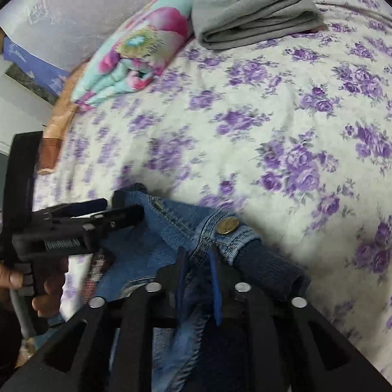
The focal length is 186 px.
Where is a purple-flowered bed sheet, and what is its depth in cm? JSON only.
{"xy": [287, 135], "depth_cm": 16.3}
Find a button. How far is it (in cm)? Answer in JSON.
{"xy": [227, 226], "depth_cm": 12.5}
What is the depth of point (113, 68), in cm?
29.7
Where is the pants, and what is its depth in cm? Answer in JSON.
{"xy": [173, 241], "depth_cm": 14.5}
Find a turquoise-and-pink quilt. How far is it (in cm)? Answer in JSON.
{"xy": [136, 60], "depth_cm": 25.9}
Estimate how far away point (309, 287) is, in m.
0.119
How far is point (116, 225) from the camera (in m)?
0.146
